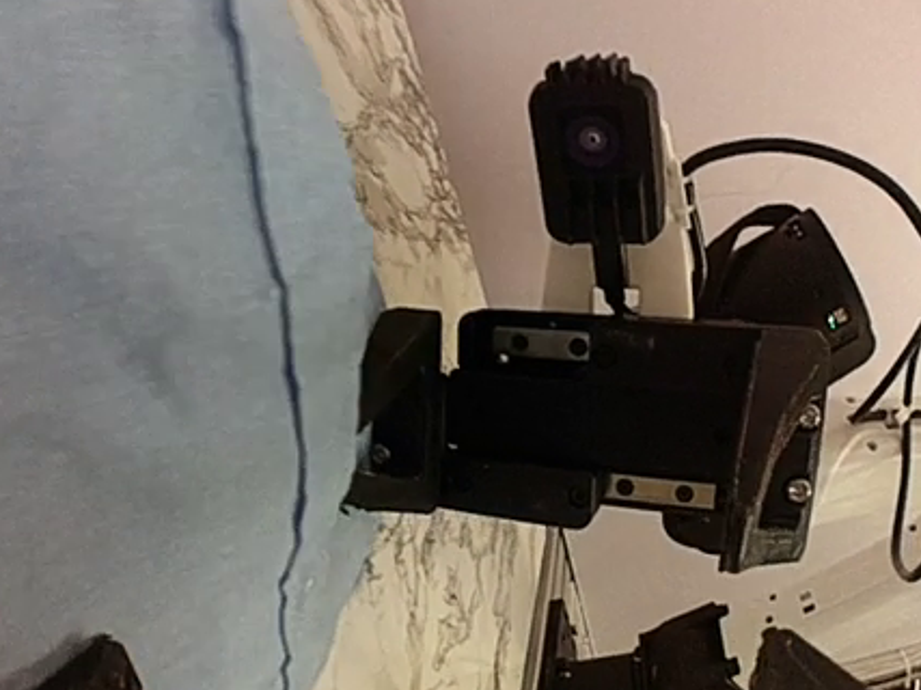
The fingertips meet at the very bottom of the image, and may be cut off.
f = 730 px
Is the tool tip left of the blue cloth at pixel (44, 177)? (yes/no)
No
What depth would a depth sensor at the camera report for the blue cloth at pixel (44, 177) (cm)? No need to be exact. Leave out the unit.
13
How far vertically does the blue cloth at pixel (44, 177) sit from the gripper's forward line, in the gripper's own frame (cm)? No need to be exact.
up 6
